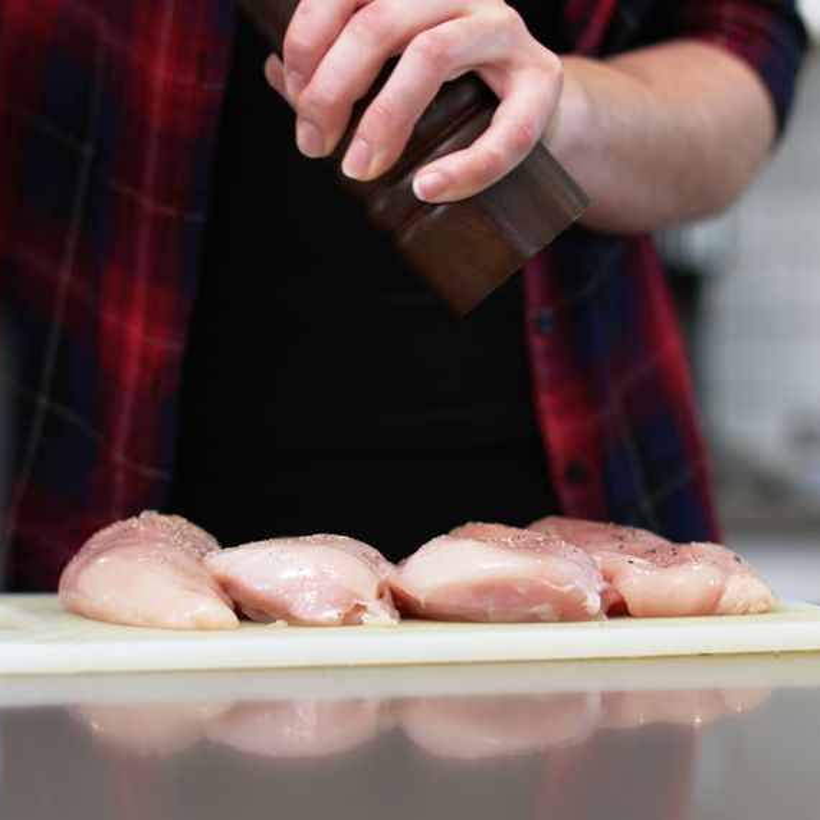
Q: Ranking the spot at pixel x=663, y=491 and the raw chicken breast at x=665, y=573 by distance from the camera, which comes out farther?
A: The spot at pixel x=663, y=491.
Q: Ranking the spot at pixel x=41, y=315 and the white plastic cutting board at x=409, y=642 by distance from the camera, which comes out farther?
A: The spot at pixel x=41, y=315.
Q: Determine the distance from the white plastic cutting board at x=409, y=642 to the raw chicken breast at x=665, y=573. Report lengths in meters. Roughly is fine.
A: 0.16 meters
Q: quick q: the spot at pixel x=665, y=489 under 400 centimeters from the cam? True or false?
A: true
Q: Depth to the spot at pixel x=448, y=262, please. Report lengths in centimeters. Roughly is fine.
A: 122 centimeters or so.
